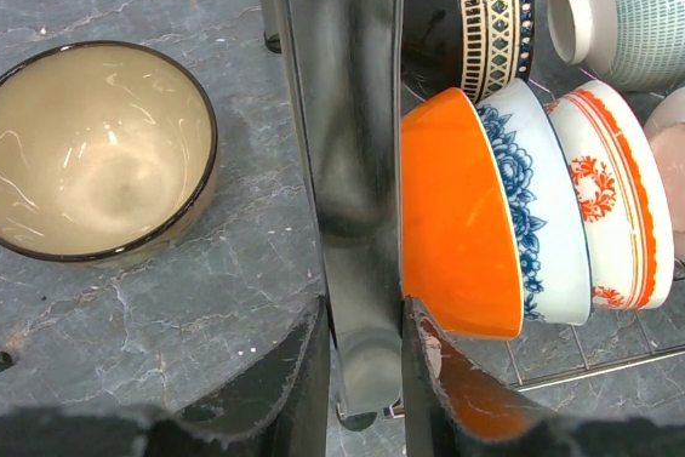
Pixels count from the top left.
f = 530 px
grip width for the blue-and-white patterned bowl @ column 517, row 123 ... 2.4 centimeters
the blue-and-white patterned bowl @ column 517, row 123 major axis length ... 10.5 centimeters
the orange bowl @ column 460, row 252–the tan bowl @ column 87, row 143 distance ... 24.3 centimeters
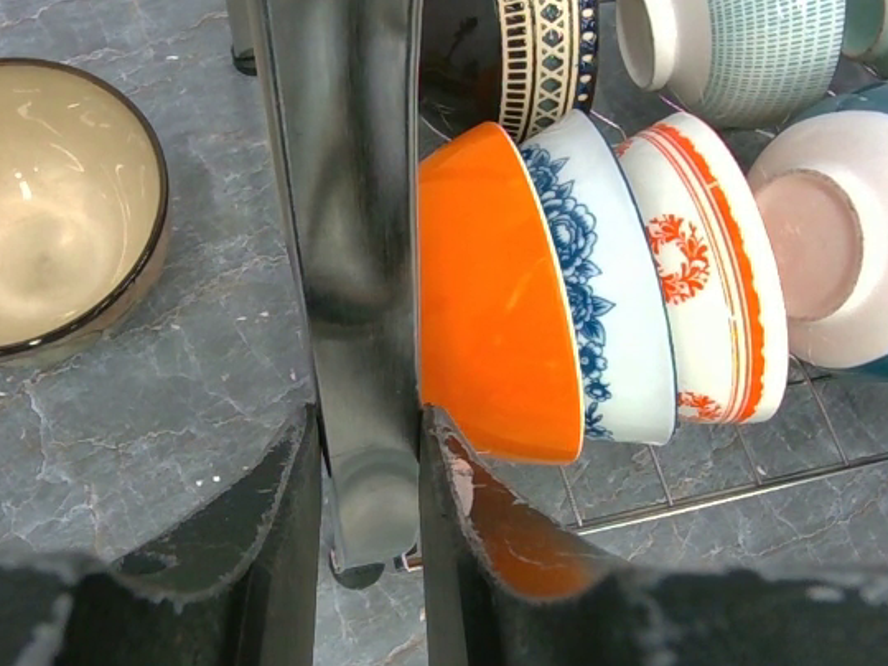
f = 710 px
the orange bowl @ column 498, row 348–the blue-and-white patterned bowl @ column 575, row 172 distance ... 5.8 centimeters
